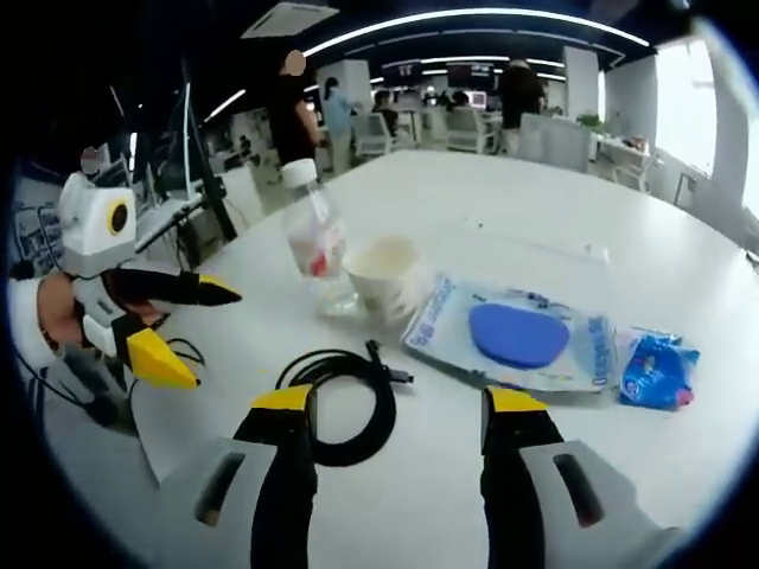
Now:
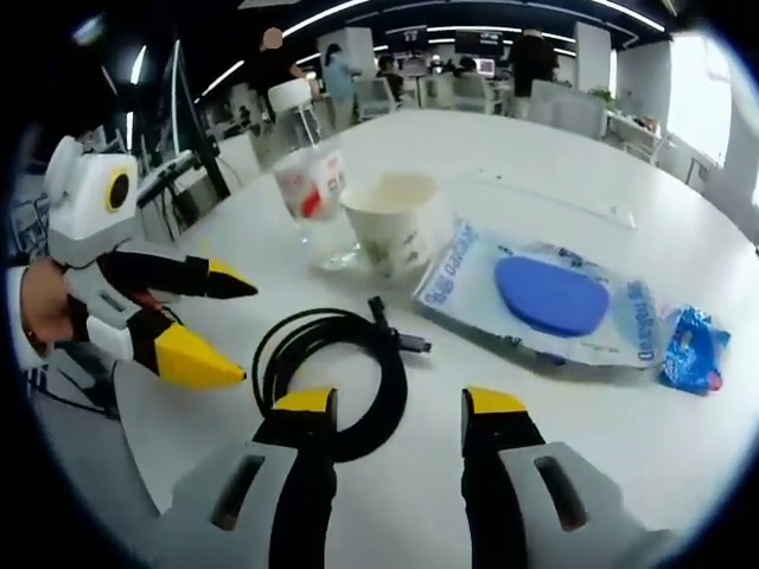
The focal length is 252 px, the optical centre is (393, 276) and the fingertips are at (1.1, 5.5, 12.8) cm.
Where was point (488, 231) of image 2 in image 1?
[464, 282]
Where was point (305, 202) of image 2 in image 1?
[313, 263]
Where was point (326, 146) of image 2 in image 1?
[330, 215]
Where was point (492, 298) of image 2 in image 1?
[465, 339]
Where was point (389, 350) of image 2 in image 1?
[382, 381]
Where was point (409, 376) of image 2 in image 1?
[398, 401]
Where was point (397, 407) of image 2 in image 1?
[388, 425]
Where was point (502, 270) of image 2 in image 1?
[475, 316]
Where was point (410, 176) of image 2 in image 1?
[398, 241]
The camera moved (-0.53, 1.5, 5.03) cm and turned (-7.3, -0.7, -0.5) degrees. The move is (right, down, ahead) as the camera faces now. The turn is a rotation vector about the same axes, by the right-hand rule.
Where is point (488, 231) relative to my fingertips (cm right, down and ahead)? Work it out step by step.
In image 1: (464, 282)
Lens distortion: too large to triangulate
Estimated depth: about 23.5 cm
Right of the camera: about 9.4 cm
Down from the camera: about -4.4 cm
Offset = (right, down, depth) - fingertips = (9.4, -4.4, 23.5) - (1.1, 5.5, 12.8) = (8.3, -9.9, 10.7) cm
Would the fingertips close on that exact spot? no
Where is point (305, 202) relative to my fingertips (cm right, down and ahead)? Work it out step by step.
In image 1: (313, 263)
Lens distortion: too large to triangulate
Estimated depth: about 18.3 cm
Right of the camera: about -6.9 cm
Down from the camera: about -5.8 cm
Offset = (right, down, depth) - fingertips = (-6.9, -5.8, 18.3) - (1.1, 5.5, 12.8) = (-8.0, -11.3, 5.5) cm
Would the fingertips close on that exact spot? no
